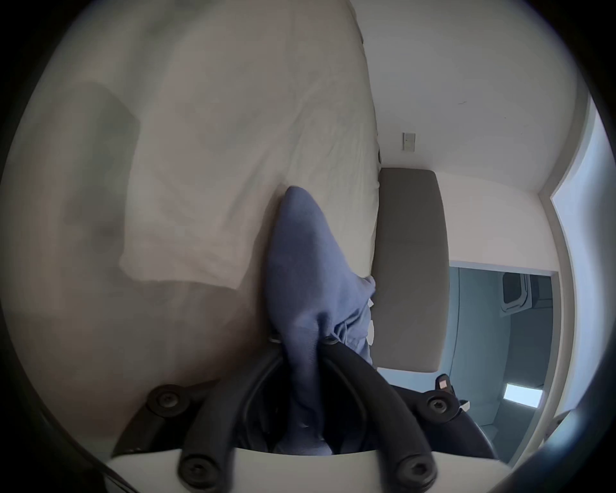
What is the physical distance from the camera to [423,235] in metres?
1.031

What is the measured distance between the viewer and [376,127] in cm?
109.8

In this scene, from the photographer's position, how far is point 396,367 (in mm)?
761

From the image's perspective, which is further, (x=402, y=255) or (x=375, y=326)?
(x=402, y=255)

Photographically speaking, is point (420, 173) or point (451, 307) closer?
point (420, 173)

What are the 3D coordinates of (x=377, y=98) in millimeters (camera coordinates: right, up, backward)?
(471, 1021, -915)

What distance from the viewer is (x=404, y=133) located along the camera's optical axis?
109.3 cm

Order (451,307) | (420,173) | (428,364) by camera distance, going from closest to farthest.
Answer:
(428,364), (420,173), (451,307)

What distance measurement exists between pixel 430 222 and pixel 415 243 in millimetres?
205

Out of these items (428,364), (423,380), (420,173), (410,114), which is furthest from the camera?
(423,380)

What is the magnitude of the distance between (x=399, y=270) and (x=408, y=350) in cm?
47.2

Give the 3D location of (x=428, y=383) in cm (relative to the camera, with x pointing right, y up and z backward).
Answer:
(221.1, -249.2, -225.0)

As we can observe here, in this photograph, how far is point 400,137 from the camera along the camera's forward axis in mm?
1140

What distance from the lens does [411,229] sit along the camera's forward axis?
1.077 meters

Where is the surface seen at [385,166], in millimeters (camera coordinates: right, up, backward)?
(680, 720, -1420)

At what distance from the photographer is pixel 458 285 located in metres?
3.764

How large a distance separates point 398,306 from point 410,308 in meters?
0.069

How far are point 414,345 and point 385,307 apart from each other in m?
0.286

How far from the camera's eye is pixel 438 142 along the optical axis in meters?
1.038

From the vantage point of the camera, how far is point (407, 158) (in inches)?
50.47

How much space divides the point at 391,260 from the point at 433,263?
0.275m

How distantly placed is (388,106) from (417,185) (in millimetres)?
646

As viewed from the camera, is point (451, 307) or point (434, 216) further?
point (451, 307)
